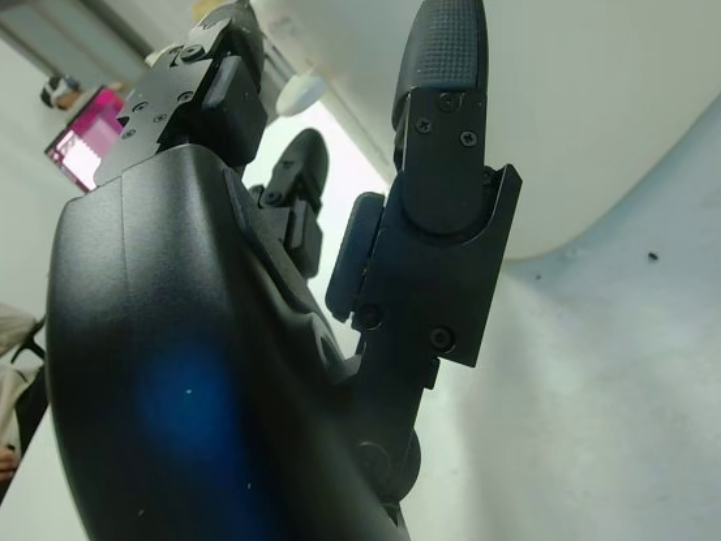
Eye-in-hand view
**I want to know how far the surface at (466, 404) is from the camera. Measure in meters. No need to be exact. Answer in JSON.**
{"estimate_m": 0.17}

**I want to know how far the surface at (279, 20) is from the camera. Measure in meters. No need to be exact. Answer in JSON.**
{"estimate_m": 0.13}

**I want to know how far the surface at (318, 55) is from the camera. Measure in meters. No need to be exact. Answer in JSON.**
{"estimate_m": 0.14}

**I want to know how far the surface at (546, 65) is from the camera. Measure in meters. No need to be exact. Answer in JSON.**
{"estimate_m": 0.14}

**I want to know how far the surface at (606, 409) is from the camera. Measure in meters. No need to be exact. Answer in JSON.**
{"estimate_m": 0.14}

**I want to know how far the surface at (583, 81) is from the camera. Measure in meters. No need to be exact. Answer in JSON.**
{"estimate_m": 0.14}

